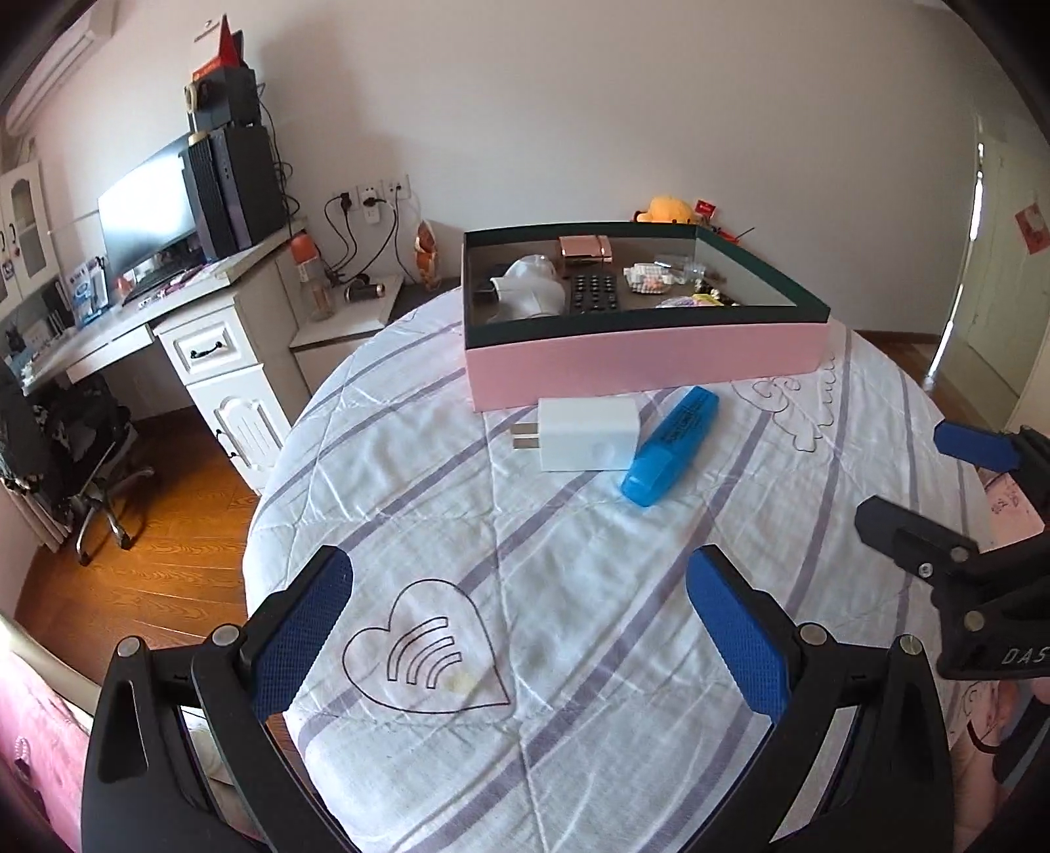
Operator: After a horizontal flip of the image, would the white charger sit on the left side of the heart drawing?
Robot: yes
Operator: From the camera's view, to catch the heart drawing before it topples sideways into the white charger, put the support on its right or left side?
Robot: right
